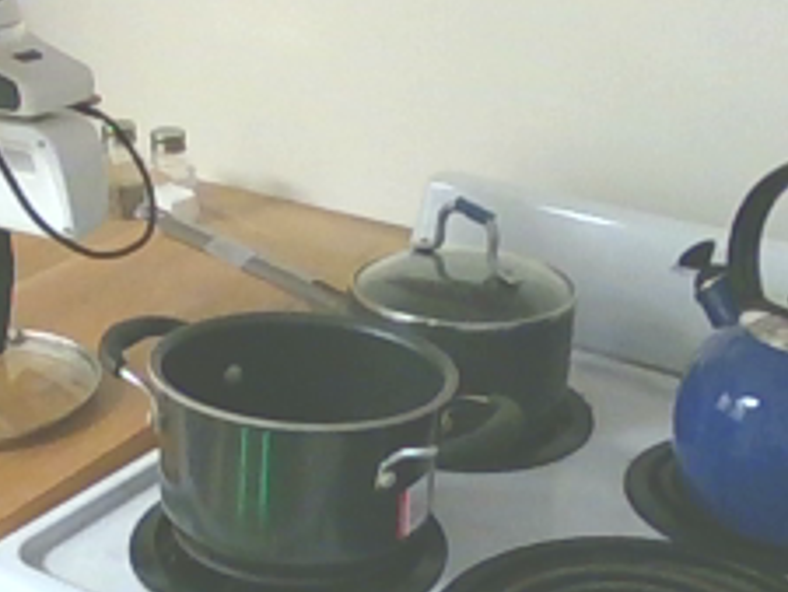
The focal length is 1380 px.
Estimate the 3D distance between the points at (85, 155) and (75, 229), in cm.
4.5
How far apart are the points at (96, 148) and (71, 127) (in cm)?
2.2
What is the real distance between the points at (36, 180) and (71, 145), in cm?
3.2
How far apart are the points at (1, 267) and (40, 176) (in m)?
0.095
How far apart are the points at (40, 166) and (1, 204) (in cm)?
4.5
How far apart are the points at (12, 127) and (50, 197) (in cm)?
4.7
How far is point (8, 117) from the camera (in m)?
0.823
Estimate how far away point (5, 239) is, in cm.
90.8
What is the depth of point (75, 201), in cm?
84.8
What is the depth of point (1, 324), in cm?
94.5
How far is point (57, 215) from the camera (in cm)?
85.2
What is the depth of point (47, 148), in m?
0.829
